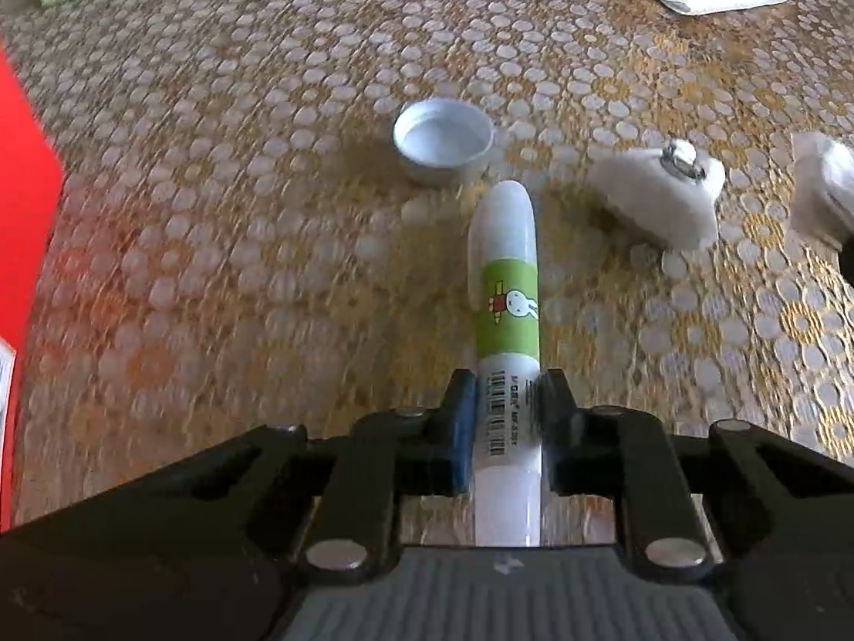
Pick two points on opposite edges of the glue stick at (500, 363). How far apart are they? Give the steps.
Real span ~ 1.6 cm
Endpoints: (477, 364), (538, 363)
Apparent span = sqrt((538 - 477)**2 + (364 - 363)**2) = 61 px
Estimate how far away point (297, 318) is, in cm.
18.9
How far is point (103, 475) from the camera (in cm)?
14.4
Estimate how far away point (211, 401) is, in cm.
16.7
